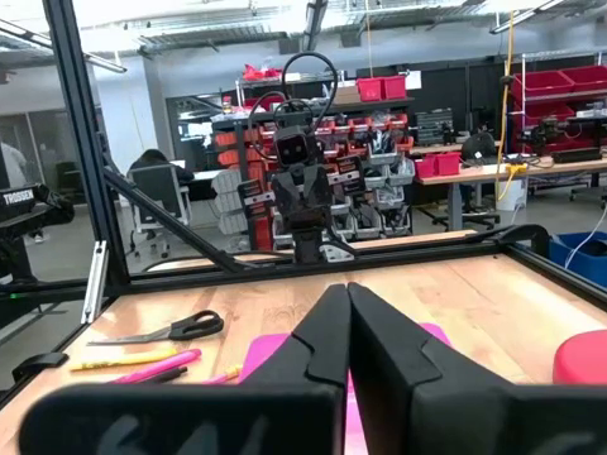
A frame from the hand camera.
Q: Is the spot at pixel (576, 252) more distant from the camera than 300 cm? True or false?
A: false
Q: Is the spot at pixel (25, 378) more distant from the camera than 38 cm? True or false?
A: true
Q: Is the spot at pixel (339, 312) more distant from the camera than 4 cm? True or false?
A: true
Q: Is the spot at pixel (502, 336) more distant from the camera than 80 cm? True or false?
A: false
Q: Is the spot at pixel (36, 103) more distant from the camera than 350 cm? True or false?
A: true
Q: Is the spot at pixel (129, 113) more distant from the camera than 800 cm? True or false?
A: false
